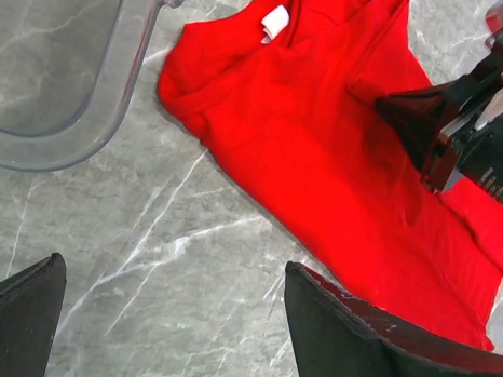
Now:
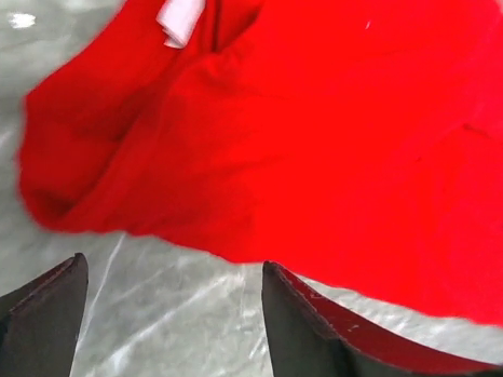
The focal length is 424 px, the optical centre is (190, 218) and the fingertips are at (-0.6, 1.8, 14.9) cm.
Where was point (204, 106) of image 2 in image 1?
[272, 73]
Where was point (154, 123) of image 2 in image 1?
[242, 70]
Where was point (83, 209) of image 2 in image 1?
[190, 100]
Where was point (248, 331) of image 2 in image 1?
[267, 272]
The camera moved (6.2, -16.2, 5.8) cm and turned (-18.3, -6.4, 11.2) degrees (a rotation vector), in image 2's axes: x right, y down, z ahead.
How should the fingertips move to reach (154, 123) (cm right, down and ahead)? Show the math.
In image 1: (242, 70)
Lens distortion: small
Without the rotation = (242, 70) rotated by (18.3, 6.4, -11.2) degrees = (255, -127)
Disparity in y = -127 - 123 = -250 px
Pixels from centre = -127 - 218 = -345 px
Depth = (focal length * move down - pixels from centre * move ahead) / disparity = (424 * (-16.2) - (-345) * 5.8) / (-250) = (-6868.8 - (-2001)) / (-250) = -4867.8 / (-250) = 19.5 cm
Right of the camera = (x - centre x) * depth / focal length = (154 - 190) * 19.5 / 424 = -1.7 cm
Down from the camera = (y - centre y) * depth / focal length = (123 - 218) * 19.5 / 424 = -4.4 cm
From the fingertips = (right, down, depth) - fingertips = (-1.7, -4.4, 19.5) - (-0.6, 1.8, 14.9) = (-1.1, -6.2, 4.6) cm
Between the fingers? no
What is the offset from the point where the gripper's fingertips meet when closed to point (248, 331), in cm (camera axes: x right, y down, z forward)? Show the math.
In image 1: (267, 272)
Lens distortion: small
Without the rotation = (267, 272) rotated by (18.3, 6.4, -11.2) degrees = (315, 114)
Disparity in y = 114 - 331 = -217 px
Pixels from centre = 114 - 218 = -104 px
Depth = (focal length * move down - pixels from centre * move ahead) / disparity = (424 * (-16.2) - (-104) * 5.8) / (-217) = (-6868.8 - (-603.2)) / (-217) = -6265.6 / (-217) = 28.9 cm
Right of the camera = (x - centre x) * depth / focal length = (248 - 190) * 28.9 / 424 = 4.0 cm
Down from the camera = (y - centre y) * depth / focal length = (331 - 218) * 28.9 / 424 = 7.7 cm
From the fingertips = (right, down, depth) - fingertips = (4.0, 7.7, 28.9) - (-0.6, 1.8, 14.9) = (4.6, 5.9, 14.0) cm
Between the fingers? no
